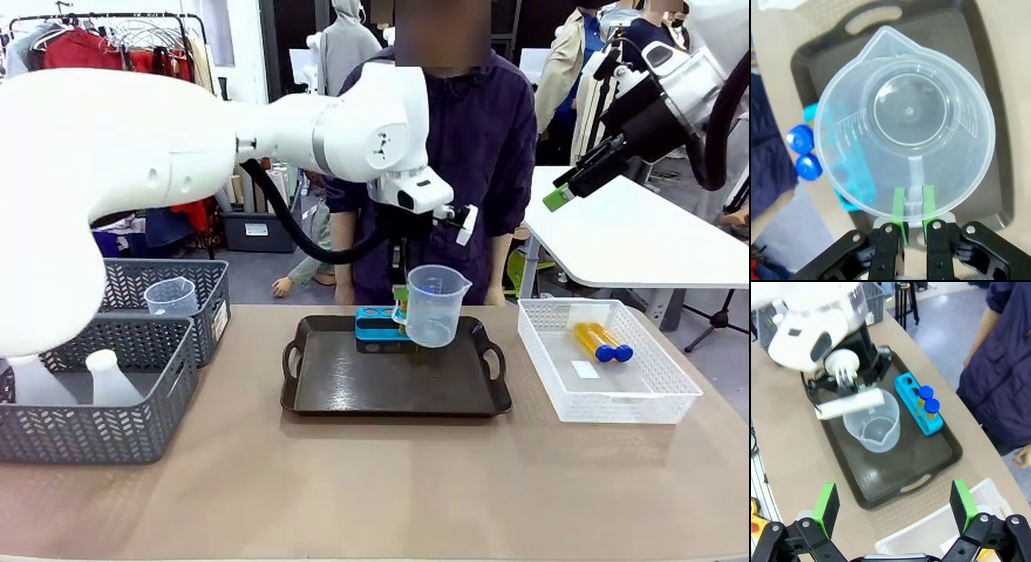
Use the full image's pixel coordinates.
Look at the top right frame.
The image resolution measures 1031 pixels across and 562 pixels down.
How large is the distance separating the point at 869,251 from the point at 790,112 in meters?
0.32

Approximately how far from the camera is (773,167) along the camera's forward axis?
42.2 cm

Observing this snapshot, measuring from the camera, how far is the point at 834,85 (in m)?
0.10

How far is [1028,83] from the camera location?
10.52 inches

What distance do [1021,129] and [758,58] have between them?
48.0 cm

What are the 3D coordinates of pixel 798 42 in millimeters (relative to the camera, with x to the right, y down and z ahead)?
(-157, -163, 307)

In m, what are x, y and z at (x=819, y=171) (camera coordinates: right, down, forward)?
(-0.085, 0.037, 0.240)

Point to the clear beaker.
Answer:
(907, 111)

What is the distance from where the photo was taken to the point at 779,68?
0.33m

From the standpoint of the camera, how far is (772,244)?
2.01 m

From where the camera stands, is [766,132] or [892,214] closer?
[892,214]

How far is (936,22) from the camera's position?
0.26 metres

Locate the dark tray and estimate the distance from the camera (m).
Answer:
(982,65), 0.264 m

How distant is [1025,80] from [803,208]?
182.3 centimetres

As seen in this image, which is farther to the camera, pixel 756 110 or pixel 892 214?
pixel 756 110

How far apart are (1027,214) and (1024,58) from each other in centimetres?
28.9

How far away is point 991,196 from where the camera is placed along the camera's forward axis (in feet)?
1.09

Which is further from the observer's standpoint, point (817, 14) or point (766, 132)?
point (766, 132)

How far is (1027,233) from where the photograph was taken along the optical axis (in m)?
0.35
